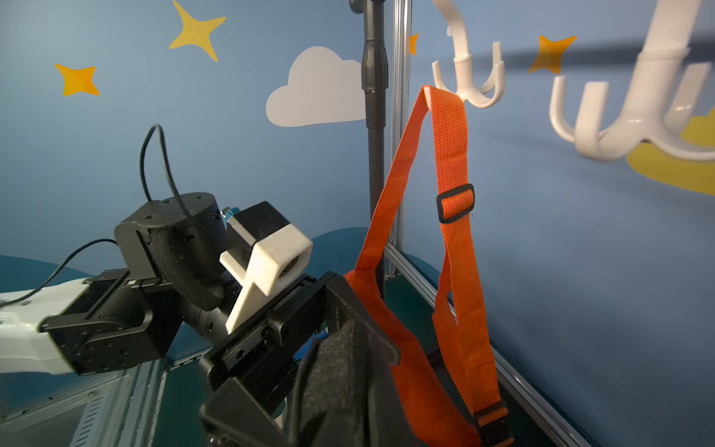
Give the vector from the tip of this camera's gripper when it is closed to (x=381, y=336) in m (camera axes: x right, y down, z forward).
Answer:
(0.016, 0.029, 0.080)

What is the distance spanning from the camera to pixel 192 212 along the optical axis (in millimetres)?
202

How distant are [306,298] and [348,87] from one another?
54.7cm

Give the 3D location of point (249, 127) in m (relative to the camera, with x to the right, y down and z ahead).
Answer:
(-0.241, -0.181, 0.564)

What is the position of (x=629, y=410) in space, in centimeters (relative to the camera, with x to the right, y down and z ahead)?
(40.9, 27.5, 37.6)

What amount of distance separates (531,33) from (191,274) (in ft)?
1.760

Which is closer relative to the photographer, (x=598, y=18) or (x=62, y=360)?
(x=62, y=360)

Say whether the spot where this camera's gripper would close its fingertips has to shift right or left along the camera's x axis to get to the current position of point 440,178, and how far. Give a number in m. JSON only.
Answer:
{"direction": "right", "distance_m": 0.079}

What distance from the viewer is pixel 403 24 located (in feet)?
1.937

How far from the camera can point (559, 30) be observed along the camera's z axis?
35.3cm

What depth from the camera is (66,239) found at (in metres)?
0.505

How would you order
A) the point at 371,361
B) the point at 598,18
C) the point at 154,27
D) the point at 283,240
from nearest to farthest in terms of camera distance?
the point at 371,361
the point at 283,240
the point at 598,18
the point at 154,27

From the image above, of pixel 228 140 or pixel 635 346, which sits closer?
pixel 635 346

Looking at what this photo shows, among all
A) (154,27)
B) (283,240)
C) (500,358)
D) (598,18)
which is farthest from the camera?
(500,358)

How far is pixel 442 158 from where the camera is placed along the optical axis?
23.4 centimetres

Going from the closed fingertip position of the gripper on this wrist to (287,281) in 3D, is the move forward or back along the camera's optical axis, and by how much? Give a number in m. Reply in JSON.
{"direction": "forward", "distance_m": 0.064}

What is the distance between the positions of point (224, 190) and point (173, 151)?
0.401ft

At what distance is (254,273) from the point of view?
0.483ft

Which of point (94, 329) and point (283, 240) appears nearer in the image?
point (283, 240)

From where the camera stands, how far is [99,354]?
201 millimetres

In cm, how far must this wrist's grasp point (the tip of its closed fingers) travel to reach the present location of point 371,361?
1.8

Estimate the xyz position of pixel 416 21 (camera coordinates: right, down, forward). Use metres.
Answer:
(0.138, -0.415, 0.577)

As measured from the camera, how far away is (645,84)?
111mm

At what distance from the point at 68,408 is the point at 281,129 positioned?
766 mm

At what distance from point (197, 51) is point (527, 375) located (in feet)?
2.947

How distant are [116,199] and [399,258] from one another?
0.722m

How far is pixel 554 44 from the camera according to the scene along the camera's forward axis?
36.3 centimetres
